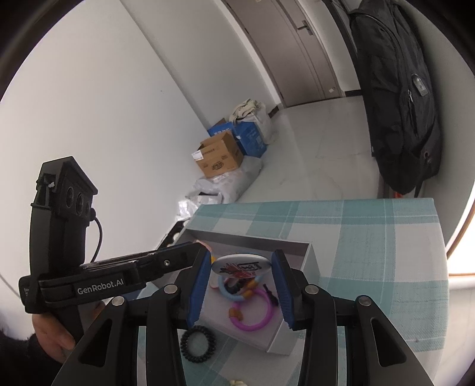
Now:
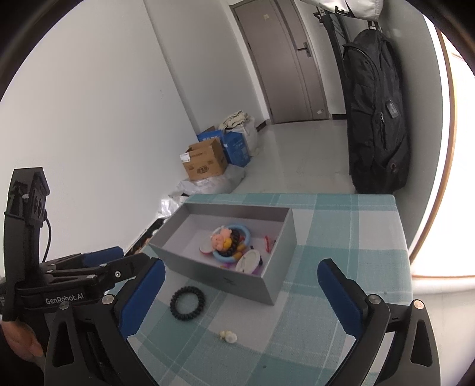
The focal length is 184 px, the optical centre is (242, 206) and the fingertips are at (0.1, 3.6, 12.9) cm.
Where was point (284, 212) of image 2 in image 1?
[303, 247]
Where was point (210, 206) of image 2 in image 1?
[214, 234]
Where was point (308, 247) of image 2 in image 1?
[334, 280]
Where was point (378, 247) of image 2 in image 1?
[417, 279]
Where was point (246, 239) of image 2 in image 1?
[258, 275]
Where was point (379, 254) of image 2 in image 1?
[418, 288]
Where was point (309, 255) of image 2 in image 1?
[335, 292]
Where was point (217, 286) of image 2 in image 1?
[227, 331]
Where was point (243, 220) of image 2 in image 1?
[254, 250]
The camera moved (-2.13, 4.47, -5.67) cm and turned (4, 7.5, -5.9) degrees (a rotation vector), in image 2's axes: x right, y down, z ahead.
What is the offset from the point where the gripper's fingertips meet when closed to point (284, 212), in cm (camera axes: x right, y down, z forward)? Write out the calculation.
Match in image 1: (303, 247)
Lens distortion: small
Corrected for the turn = (303, 247) rotated by (-4, -7.5, 5.9) degrees = (273, 264)
Shift in y = 264 − 212 = 52 px
Pixels from centre = 264 − 206 = 58 px
Depth = (focal length × move down − pixels from centre × move ahead) ÷ shift = (184 × 4.47 − 58 × (-5.67)) ÷ 52 = (822.48 − (-328.86)) ÷ 52 = 1151.34 ÷ 52 = 22.1 cm
Right of the camera ≈ 5.2 cm
Down from the camera ≈ 0.8 cm
From the fingertips = (right, down, depth) − fingertips = (5.2, 0.8, 22.1) − (0.1, 3.6, 12.9) = (5.1, -2.8, 9.2) cm
Is that point where the fingertips would close? no
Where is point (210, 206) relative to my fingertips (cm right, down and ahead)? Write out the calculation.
Match in image 1: (214, 234)
Lens distortion: small
Corrected for the turn = (214, 234) rotated by (-4, -7.5, 5.9) degrees = (185, 244)
Shift in y = 244 − 206 = 38 px
Pixels from centre = 244 − 206 = 38 px
Depth = (focal length × move down − pixels from centre × move ahead) ÷ shift = (184 × 4.47 − 38 × (-5.67)) ÷ 38 = (822.48 − (-215.46)) ÷ 38 = 1037.94 ÷ 38 = 27.3 cm
Right of the camera = (x − centre x) × depth ÷ focal length = (210 − 242) × 27.3 ÷ 184 = -4.7 cm
Down from the camera = (y − centre y) × depth ÷ focal length = (206 − 206) × 27.3 ÷ 184 = 0.0 cm
From the fingertips = (right, down, depth) − fingertips = (-4.7, 0.0, 27.3) − (0.1, 3.6, 12.9) = (-4.8, -3.6, 14.4) cm
Is that point where the fingertips would close? no
